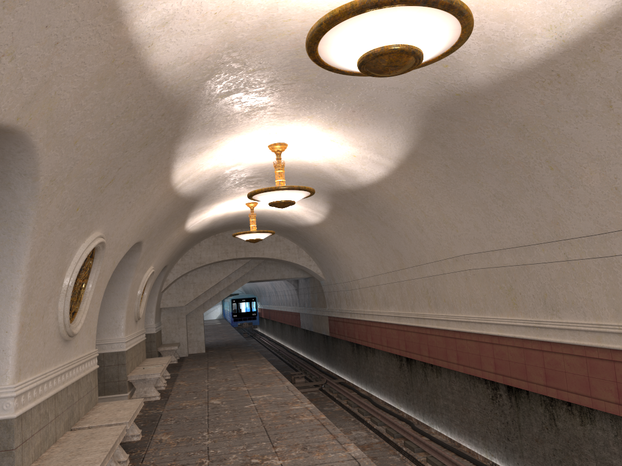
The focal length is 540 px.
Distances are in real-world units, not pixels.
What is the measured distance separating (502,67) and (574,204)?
1716mm

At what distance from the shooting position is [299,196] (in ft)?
25.7

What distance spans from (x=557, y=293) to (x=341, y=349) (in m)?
11.5

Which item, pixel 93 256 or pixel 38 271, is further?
pixel 93 256

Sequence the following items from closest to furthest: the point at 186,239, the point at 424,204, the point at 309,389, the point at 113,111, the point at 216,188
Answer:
the point at 113,111, the point at 424,204, the point at 216,188, the point at 186,239, the point at 309,389

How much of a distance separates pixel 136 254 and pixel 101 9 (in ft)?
23.4

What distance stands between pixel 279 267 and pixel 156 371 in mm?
9796

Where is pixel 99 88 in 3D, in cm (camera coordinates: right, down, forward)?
(-145, -100, 370)

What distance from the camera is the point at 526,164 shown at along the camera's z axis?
576cm

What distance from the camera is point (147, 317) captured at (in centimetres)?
1597

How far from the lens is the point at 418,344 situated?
10638 millimetres

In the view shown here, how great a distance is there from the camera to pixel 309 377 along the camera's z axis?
18.2 metres

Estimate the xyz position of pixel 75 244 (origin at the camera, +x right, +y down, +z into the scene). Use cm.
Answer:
(-237, 12, 542)

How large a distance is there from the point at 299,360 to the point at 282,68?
17.2 meters

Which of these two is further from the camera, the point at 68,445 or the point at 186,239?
the point at 186,239

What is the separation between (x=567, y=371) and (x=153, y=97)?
5.37 metres

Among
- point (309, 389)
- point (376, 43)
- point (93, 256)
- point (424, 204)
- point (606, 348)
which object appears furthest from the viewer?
point (309, 389)

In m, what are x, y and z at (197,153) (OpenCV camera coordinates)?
(-1.49, -1.05, 7.07)

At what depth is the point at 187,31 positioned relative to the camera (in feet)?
12.7

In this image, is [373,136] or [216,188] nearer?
[373,136]

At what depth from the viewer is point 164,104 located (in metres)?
4.85

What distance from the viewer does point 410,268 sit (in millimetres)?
10397

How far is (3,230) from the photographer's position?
4089 mm
